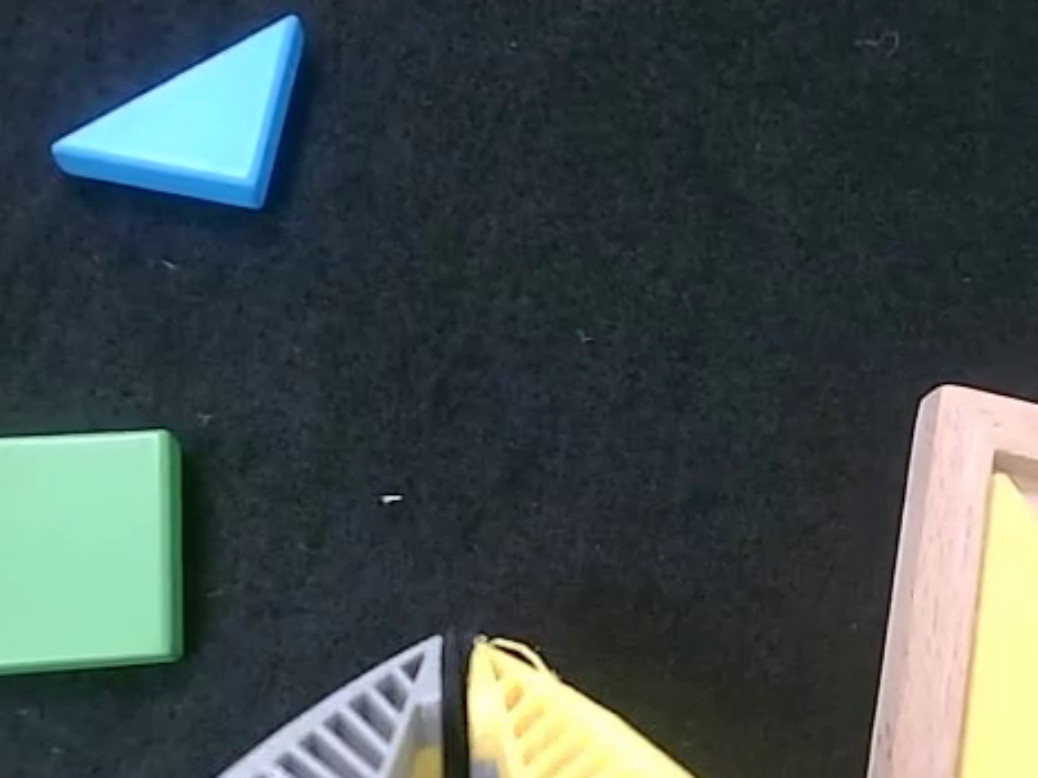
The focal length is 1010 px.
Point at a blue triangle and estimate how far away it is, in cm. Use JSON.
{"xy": [201, 125], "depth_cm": 17.1}
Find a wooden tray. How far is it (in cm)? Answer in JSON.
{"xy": [925, 663], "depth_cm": 16.3}
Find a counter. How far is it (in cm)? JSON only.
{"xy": [665, 261], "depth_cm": 17.7}
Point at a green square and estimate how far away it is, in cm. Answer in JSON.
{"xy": [54, 552], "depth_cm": 15.1}
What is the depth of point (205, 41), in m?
0.182
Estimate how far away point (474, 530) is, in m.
0.164
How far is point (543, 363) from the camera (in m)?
0.172
